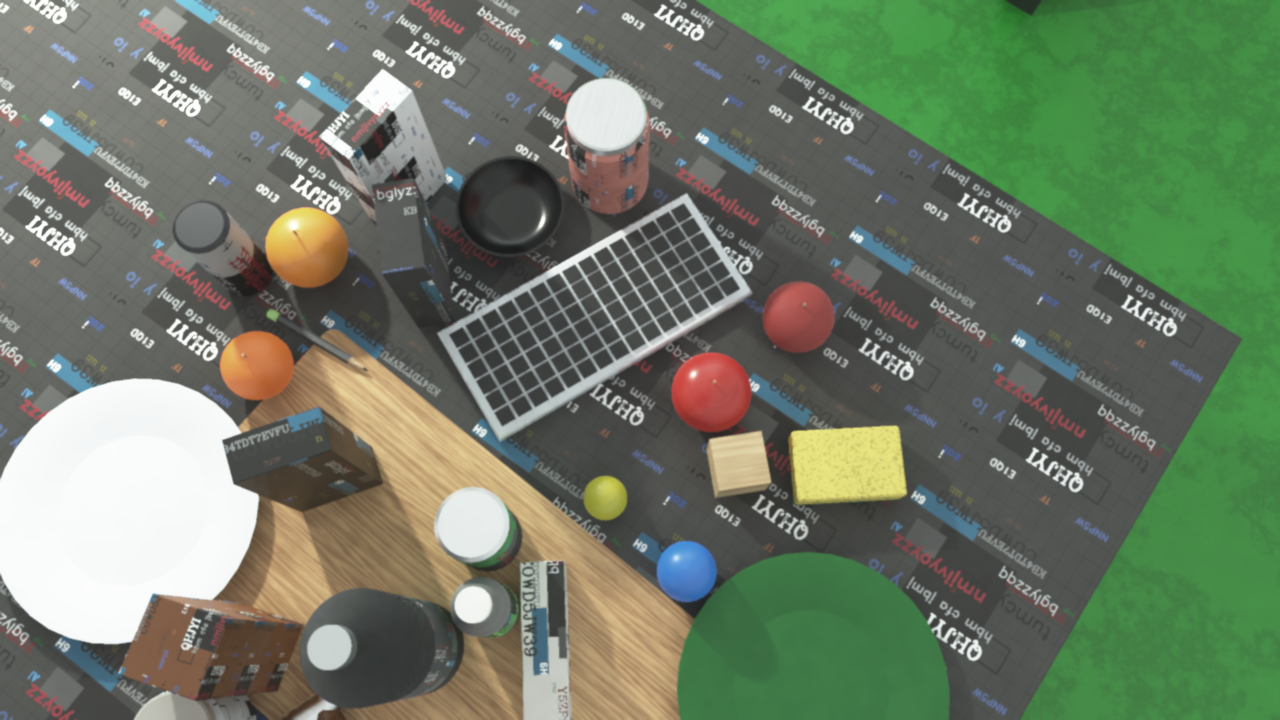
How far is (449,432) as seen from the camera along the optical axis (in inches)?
42.84

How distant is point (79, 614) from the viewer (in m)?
1.027

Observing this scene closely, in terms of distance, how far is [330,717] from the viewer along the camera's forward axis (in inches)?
39.11

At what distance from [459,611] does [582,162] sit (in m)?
0.436

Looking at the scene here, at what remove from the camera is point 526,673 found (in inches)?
38.98

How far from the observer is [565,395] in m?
1.084

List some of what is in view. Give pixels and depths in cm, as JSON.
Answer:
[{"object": "ball", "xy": [686, 571], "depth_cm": 99.7}, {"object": "can", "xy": [222, 248], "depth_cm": 100.9}]

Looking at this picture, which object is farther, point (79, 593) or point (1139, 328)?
point (1139, 328)

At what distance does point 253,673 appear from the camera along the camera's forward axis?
941mm

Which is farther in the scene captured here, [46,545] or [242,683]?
[46,545]

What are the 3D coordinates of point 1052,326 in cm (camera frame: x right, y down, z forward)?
(43.0, -3.5, 112.0)

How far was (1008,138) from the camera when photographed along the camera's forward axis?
2068 mm

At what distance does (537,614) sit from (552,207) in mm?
422

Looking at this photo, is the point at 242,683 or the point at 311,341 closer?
the point at 242,683

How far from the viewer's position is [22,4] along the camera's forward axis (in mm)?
1214

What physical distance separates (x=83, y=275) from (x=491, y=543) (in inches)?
21.80

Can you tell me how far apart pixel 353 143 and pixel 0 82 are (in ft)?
1.696

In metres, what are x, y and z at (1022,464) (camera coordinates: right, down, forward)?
(0.385, 0.105, 1.082)
